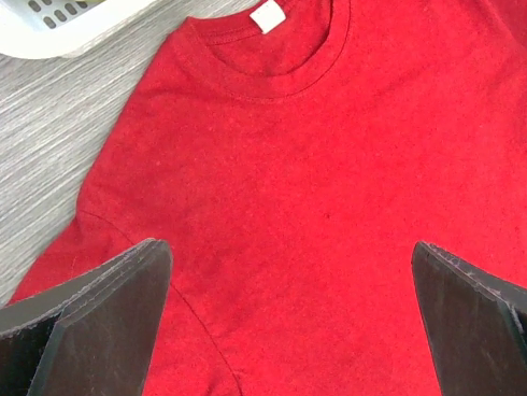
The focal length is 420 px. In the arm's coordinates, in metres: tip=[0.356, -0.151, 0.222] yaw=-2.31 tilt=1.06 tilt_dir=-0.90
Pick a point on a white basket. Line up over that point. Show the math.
White basket: at (73, 26)
Spot straight below the gripper: (221, 258)
Error right in the picture ≈ -0.098 m
Error up in the picture ≈ 0.123 m
Picture right, in the arm's axes = (cos(yaw), sin(yaw)) = (cos(-2.31), sin(-2.31)) = (-0.674, -0.739)
Picture up, in the arm's axes = (-sin(yaw), cos(yaw)) = (0.739, -0.674)
Move = error right × picture right + error up × picture up = -0.098 × (-0.674, -0.739) + 0.123 × (0.739, -0.674) = (0.157, -0.010) m
Goal = tip + move = (0.356, -0.151) + (0.157, -0.010) = (0.513, -0.161) m
Length of the move = √(0.157² + (-0.010)²) = 0.157 m
Lined up before the move (within 0.02 m)? 0.157 ≥ 0.02, so no
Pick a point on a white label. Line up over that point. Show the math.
White label: at (269, 15)
Spot straight below the gripper: (221, 258)
Error right in the picture ≈ 0.033 m
Error up in the picture ≈ 0.212 m
Picture right, in the arm's axes = (cos(yaw), sin(yaw)) = (cos(-2.31), sin(-2.31)) = (-0.674, -0.739)
Picture up, in the arm's axes = (-sin(yaw), cos(yaw)) = (0.739, -0.674)
Move = error right × picture right + error up × picture up = 0.033 × (-0.674, -0.739) + 0.212 × (0.739, -0.674) = (0.134, -0.167) m
Goal = tip + move = (0.356, -0.151) + (0.134, -0.167) = (0.490, -0.318) m
Length of the move = √(0.134² + (-0.167)²) = 0.214 m
Lined up before the move (within 0.02 m)? 0.214 ≥ 0.02, so no
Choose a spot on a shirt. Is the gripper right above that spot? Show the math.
Shirt: at (408, 112)
Spot straight below the gripper: (221, 258)
Error right in the picture ≈ 0.175 m
Error up in the picture ≈ 0.142 m
Picture right, in the arm's axes = (cos(yaw), sin(yaw)) = (cos(-2.31), sin(-2.31)) = (-0.674, -0.739)
Picture up, in the arm's axes = (-sin(yaw), cos(yaw)) = (0.739, -0.674)
Move = error right × picture right + error up × picture up = 0.175 × (-0.674, -0.739) + 0.142 × (0.739, -0.674) = (-0.013, -0.225) m
Goal = tip + move = (0.356, -0.151) + (-0.013, -0.225) = (0.343, -0.376) m
Length of the move = √((-0.013)² + (-0.225)²) = 0.225 m
Lined up (within 0.02 m)? 0.225 ≥ 0.02, so no
